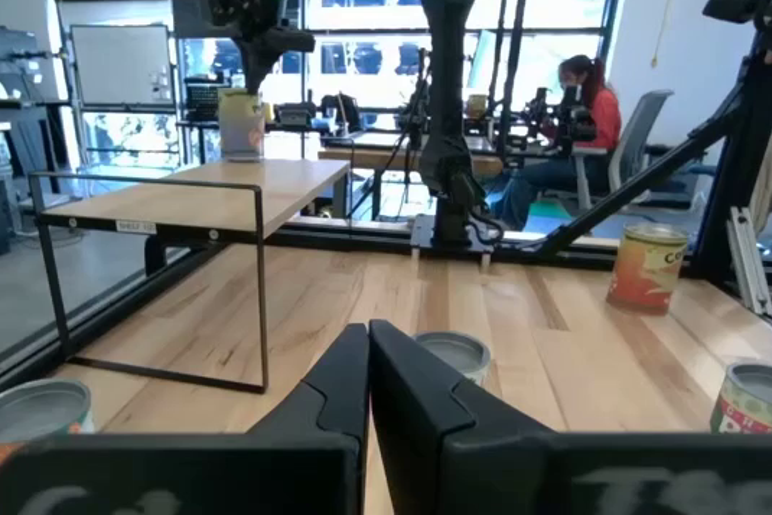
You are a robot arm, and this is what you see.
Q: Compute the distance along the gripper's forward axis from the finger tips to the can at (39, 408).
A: Estimated 16.2 centimeters.
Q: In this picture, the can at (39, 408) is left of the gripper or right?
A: The answer is left.
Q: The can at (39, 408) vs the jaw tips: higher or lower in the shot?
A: In the shot, the can at (39, 408) appears lower than the jaw tips.
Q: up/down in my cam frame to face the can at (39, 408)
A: It's down.
